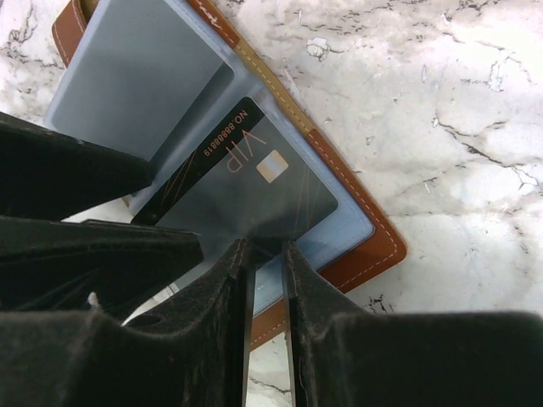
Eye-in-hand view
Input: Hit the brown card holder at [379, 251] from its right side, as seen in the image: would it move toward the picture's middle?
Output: Yes
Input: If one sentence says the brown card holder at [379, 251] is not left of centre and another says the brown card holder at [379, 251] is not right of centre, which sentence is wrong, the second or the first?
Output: The second
